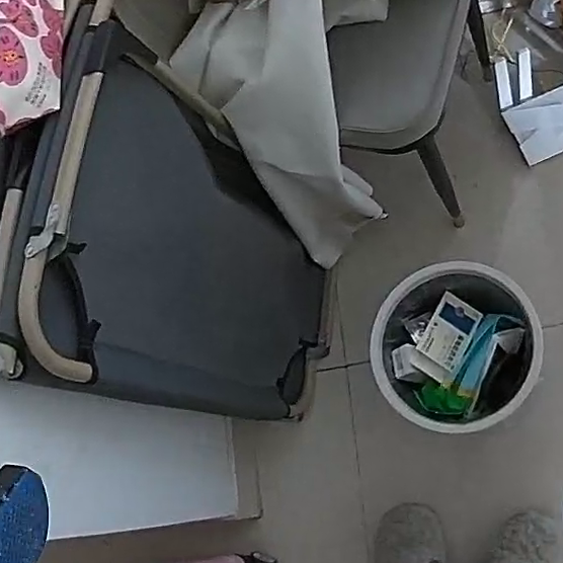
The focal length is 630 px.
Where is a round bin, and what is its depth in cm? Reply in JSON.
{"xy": [492, 293], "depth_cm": 90.0}
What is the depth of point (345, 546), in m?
1.093
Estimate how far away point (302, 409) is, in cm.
117.7
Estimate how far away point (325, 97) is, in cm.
77.7
